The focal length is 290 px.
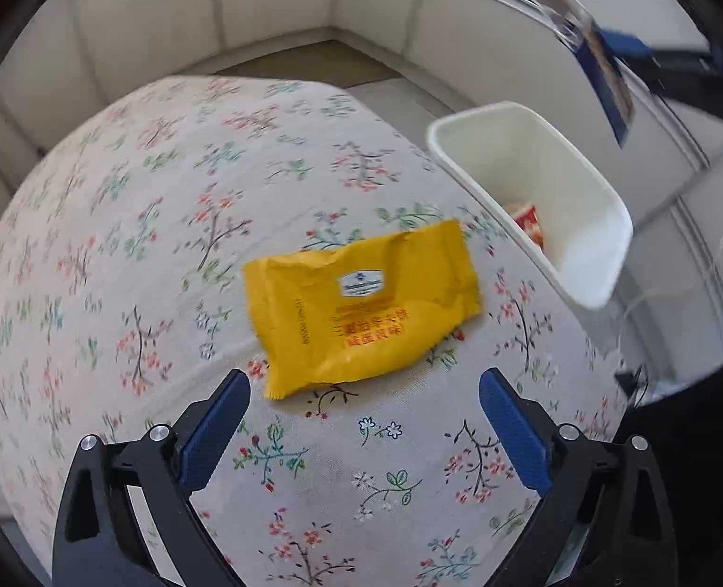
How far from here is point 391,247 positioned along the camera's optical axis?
160 millimetres

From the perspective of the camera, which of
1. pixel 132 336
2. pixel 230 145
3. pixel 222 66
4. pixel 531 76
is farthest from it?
pixel 222 66

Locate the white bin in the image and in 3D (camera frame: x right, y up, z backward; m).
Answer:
(554, 198), at (0.277, 0.136, -0.332)

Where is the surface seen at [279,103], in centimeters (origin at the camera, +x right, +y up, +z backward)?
(-7.9, 18.2, -22.6)

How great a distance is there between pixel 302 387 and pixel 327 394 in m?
0.016

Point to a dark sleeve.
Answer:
(686, 438)

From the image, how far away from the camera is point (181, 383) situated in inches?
5.38

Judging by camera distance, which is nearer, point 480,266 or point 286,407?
point 286,407

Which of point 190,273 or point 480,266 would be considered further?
point 480,266

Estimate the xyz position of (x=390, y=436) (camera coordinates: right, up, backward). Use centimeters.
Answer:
(1.5, -7.6, -14.0)

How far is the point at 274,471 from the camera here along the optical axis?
12.7 centimetres

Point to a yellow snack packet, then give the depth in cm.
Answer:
(362, 301), 15.1 cm

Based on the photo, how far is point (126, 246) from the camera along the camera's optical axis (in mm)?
160

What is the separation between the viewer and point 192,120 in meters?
0.210

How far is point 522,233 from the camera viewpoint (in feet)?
0.632

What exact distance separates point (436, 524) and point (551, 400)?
0.353 feet

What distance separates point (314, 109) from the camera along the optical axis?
22.3 cm

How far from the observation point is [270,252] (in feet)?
0.556

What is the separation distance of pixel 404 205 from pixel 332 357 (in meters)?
0.113

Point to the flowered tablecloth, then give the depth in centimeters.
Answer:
(131, 269), 15.5 centimeters

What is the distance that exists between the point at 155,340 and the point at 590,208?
48.0cm
